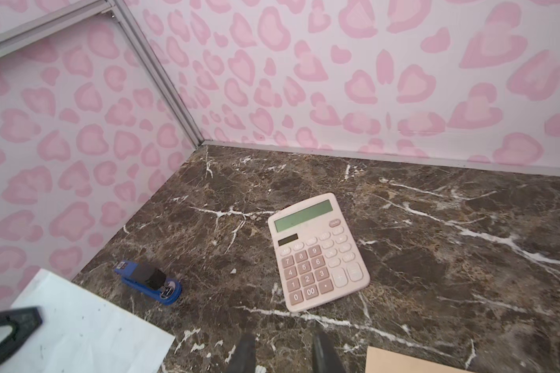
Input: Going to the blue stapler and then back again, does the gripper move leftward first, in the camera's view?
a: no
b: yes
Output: b
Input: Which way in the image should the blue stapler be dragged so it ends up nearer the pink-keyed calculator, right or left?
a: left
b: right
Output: b
